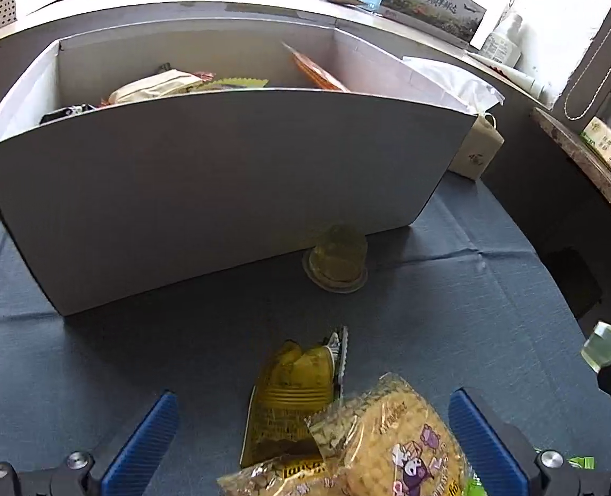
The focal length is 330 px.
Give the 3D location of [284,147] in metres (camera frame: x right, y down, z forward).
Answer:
(-0.010, -0.050, 0.155)

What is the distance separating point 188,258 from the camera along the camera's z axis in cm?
18.3

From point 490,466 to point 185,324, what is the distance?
0.167 meters

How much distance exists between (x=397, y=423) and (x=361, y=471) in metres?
0.035

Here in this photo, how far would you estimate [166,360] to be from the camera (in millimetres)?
160

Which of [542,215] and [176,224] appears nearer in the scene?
[176,224]

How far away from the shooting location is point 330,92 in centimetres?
14.2

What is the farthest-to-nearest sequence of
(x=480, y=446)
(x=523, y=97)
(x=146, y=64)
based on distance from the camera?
(x=523, y=97), (x=146, y=64), (x=480, y=446)

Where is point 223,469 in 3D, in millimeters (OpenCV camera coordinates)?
(-42, 106, 129)

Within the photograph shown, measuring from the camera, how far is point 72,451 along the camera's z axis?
0.111 m

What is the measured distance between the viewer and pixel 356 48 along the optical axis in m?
0.293

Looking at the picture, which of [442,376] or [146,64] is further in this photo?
[146,64]

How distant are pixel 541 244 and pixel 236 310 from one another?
1306 mm

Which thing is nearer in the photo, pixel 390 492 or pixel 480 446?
pixel 480 446

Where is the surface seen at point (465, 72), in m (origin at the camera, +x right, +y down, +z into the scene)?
(0.179, -0.211, 0.306)

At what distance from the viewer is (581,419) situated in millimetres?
188

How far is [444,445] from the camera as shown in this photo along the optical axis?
0.139m

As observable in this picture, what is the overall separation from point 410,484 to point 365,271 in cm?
15.1

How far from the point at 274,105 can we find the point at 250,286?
0.375 feet

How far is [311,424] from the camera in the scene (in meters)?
0.122

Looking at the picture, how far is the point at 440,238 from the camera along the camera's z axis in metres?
0.289

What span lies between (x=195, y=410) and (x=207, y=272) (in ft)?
0.285

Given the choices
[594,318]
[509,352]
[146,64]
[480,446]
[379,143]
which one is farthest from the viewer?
[594,318]
